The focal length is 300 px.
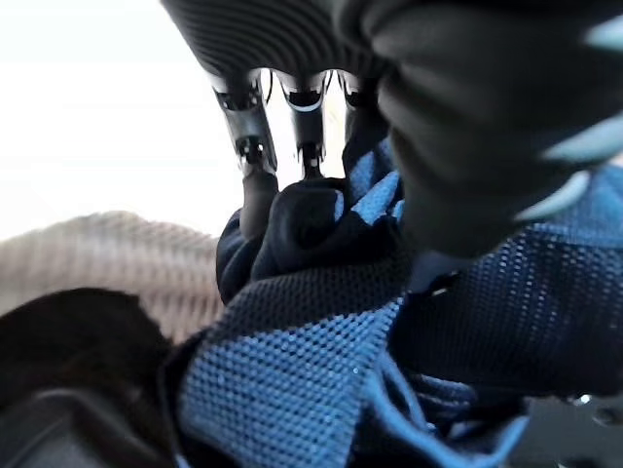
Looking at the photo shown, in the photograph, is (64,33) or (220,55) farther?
(64,33)

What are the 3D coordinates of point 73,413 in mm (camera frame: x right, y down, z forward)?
(-97, 64, 120)

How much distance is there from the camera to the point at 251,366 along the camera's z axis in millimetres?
71

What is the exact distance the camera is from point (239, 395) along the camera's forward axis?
6.9 centimetres

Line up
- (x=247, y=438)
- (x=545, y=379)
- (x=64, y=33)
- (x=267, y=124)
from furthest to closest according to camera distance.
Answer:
(x=64, y=33)
(x=267, y=124)
(x=545, y=379)
(x=247, y=438)

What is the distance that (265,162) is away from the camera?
133 millimetres

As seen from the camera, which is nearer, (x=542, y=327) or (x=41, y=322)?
(x=542, y=327)

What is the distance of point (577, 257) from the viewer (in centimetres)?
8.0

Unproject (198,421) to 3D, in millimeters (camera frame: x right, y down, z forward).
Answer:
(-27, 38, 68)

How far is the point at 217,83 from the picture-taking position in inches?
3.89

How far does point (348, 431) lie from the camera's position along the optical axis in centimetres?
7.0

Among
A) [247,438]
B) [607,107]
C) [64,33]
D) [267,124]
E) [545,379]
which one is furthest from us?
[64,33]

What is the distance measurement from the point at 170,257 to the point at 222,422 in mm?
106

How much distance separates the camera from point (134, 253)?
5.70 inches

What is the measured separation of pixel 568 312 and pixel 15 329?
0.196m

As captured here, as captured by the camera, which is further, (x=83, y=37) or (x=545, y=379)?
(x=83, y=37)

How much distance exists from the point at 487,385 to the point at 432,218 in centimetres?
6.2

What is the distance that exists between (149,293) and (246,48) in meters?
0.121

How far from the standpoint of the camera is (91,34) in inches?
6.72

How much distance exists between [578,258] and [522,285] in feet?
0.048

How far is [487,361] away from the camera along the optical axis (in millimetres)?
92

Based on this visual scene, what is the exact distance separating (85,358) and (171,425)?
8.8 centimetres

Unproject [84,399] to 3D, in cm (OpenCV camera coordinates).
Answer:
(-9.5, 6.0, 12.3)
